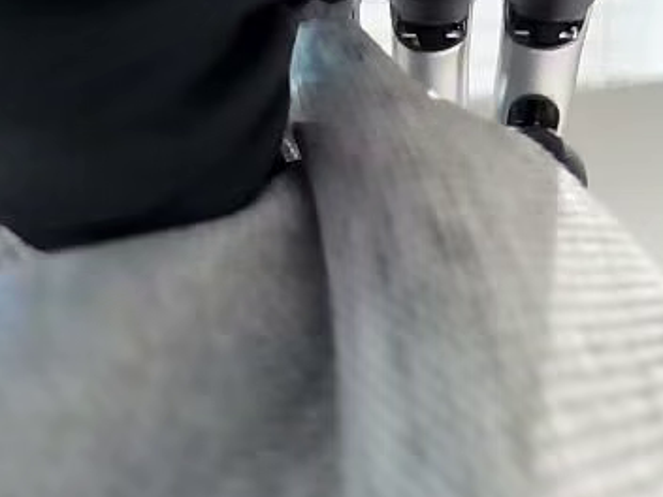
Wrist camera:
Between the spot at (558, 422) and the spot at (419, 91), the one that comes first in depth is the spot at (558, 422).
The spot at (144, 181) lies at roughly 7.5 centimetres from the camera.
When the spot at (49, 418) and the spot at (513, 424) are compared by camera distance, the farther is the spot at (49, 418).
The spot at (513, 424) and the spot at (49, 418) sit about 6.4 centimetres from each other.
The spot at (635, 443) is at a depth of 6.3 centimetres.
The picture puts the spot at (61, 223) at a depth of 8.1 centimetres.
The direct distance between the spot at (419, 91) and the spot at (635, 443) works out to 6.4 centimetres.
